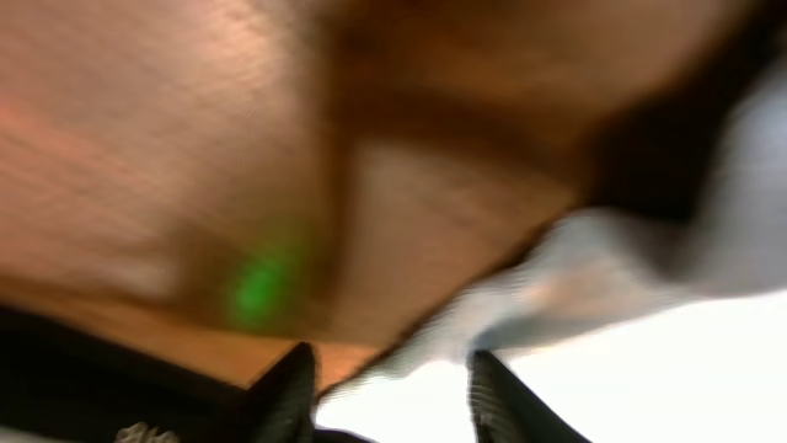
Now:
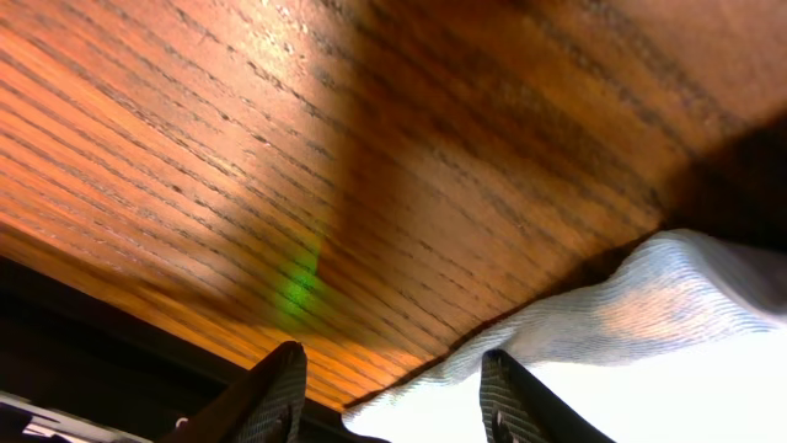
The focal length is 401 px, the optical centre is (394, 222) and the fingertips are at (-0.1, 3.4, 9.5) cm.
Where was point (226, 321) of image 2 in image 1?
[171, 326]
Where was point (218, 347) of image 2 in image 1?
[168, 353]
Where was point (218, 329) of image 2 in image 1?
[164, 334]
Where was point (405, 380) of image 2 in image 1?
[360, 372]
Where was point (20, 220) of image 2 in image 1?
out of view
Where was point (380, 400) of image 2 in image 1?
[341, 393]
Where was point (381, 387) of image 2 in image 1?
[342, 378]
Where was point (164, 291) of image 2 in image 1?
[91, 296]
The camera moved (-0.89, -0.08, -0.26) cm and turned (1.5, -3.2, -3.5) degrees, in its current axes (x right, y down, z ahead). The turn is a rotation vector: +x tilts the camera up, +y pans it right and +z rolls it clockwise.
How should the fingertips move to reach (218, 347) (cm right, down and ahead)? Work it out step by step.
Match in image 1: (168, 353)
Lens distortion: small
Without the rotation = (168, 353) rotated by (-1.5, 3.2, 3.5) degrees = (187, 347)
Disparity in x = 187 - 218 = -31 px
Pixels from centre = 187 - 394 = -207 px
Depth = (focal length * move right - pixels from centre * move ahead) / disparity = (401 * (-0.89) - (-207) * (-0.26)) / (-31) = (-356.89 - 53.82) / (-31) = -410.71 / (-31) = 13.2 cm
Right of the camera = (x - centre x) * depth / focal length = (218 - 394) * 13.2 / 401 = -5.8 cm
Down from the camera = (y - centre y) * depth / focal length = (347 - 222) * 13.2 / 401 = 4.1 cm
From the fingertips = (right, down, depth) - fingertips = (-5.8, 4.1, 13.2) - (-0.1, 3.4, 9.5) = (-5.7, 0.7, 3.7) cm
Between the fingers? no
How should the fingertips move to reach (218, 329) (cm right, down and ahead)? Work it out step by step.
Match in image 1: (164, 334)
Lens distortion: small
Without the rotation = (164, 334) rotated by (-1.5, 3.2, 3.5) degrees = (185, 329)
Disparity in x = 185 - 218 = -33 px
Pixels from centre = 185 - 394 = -209 px
Depth = (focal length * move right - pixels from centre * move ahead) / disparity = (401 * (-0.89) - (-209) * (-0.26)) / (-33) = (-356.89 - 54.34) / (-33) = -411.23 / (-33) = 12.5 cm
Right of the camera = (x - centre x) * depth / focal length = (218 - 394) * 12.5 / 401 = -5.5 cm
Down from the camera = (y - centre y) * depth / focal length = (329 - 222) * 12.5 / 401 = 3.3 cm
From the fingertips = (right, down, depth) - fingertips = (-5.5, 3.3, 12.5) - (-0.1, 3.4, 9.5) = (-5.4, -0.1, 3.0) cm
Between the fingers? no
